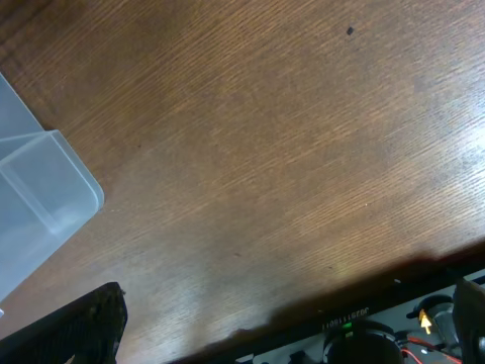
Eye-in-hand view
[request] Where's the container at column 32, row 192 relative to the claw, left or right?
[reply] left
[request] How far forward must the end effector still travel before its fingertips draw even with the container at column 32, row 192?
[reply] 18.6 cm
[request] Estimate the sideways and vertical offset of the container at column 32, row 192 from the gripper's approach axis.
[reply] 22.4 cm to the left and 5.9 cm down
